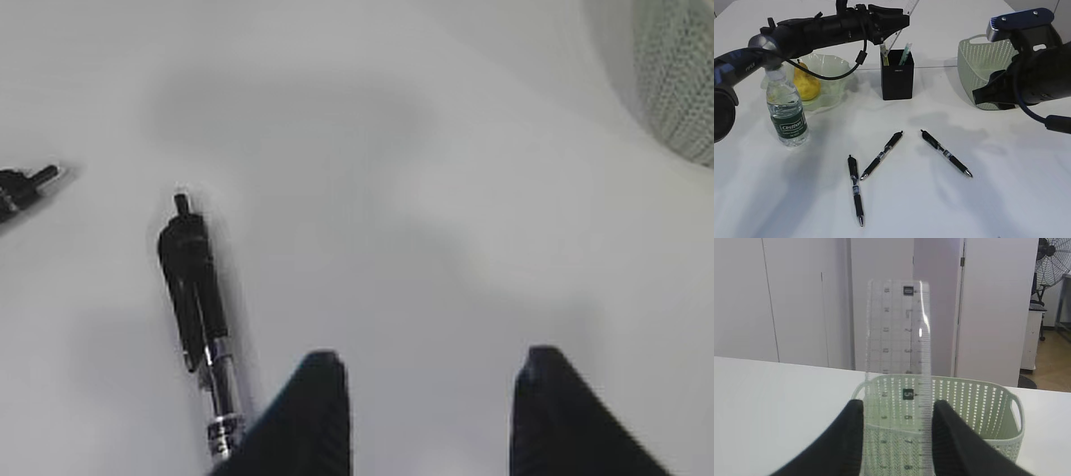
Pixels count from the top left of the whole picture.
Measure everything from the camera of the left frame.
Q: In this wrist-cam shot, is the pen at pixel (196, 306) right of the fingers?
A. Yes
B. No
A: B.
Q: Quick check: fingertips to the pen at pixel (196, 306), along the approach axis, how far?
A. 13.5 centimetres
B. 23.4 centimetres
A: A.
